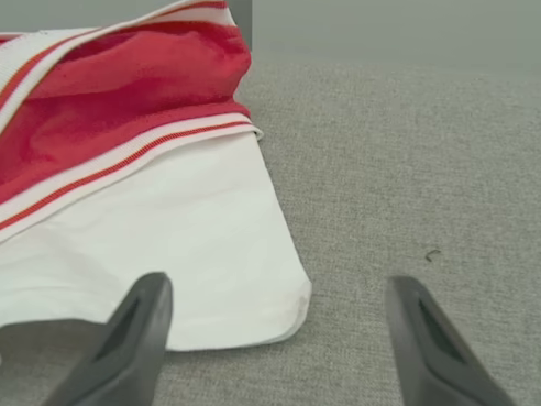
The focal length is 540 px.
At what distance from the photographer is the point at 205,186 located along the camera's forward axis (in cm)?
22.4

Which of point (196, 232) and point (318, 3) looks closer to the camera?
point (196, 232)

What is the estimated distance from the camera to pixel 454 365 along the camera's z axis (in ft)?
0.273

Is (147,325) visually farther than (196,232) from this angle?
No

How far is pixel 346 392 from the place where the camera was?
15.6 centimetres

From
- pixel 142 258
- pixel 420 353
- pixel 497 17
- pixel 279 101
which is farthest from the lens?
pixel 497 17

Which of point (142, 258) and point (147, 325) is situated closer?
point (147, 325)

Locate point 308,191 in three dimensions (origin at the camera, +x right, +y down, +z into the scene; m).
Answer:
(0.016, -0.004, 0.230)

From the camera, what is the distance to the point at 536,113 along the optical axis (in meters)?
0.302

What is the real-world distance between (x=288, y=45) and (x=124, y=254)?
51.2 cm

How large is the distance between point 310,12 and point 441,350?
0.591 meters

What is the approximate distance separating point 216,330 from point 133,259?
44 millimetres

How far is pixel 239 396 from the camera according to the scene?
0.154 m

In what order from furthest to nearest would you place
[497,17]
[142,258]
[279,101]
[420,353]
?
[497,17], [279,101], [142,258], [420,353]

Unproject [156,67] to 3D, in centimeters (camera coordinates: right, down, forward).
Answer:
(-4.9, -5.7, 23.6)

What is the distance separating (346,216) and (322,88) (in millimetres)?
123

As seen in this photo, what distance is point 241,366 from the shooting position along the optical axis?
161 millimetres

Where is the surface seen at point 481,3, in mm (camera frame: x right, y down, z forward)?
(222, -210, 594)

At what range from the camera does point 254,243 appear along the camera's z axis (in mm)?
200

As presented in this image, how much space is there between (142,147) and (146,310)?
0.149 metres

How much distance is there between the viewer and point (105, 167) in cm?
22.5

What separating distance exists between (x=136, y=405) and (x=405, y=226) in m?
0.153

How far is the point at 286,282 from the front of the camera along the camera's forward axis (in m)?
0.185
